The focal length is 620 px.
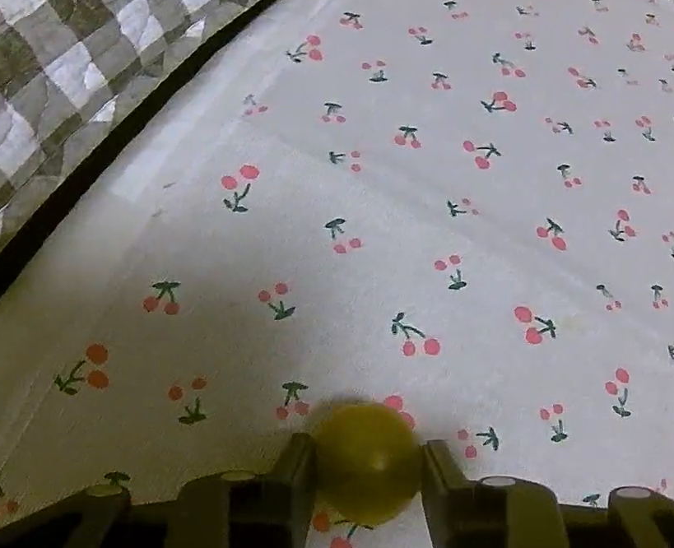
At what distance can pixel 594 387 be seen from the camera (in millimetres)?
201

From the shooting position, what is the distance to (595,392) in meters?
0.20

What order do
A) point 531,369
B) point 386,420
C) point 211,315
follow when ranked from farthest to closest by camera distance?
point 531,369 → point 211,315 → point 386,420

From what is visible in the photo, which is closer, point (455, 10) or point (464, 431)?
point (464, 431)

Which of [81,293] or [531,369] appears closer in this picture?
[81,293]

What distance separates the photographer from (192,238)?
18.6 cm

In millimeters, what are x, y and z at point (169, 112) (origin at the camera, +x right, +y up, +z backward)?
(-59, 57, -206)

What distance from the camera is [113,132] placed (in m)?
0.20

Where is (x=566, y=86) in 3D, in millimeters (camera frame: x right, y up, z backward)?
(111, 93, -277)

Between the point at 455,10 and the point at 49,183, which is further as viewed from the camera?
the point at 455,10

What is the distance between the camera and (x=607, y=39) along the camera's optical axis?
31.2cm

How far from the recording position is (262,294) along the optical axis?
7.22 inches

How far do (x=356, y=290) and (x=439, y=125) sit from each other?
3.37 inches

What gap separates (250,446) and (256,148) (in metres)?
0.10

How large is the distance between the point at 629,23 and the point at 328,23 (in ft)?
0.68

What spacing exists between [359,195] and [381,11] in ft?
0.35

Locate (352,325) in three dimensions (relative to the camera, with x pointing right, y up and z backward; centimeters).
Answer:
(0.5, -1.6, -18.7)

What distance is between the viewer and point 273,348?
17.7 centimetres

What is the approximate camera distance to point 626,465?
0.19 metres

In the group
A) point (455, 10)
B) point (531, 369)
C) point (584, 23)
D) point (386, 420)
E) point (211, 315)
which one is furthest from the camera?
point (584, 23)

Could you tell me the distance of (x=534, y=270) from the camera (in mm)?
217

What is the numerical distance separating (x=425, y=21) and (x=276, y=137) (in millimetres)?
109

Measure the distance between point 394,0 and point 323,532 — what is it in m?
0.23
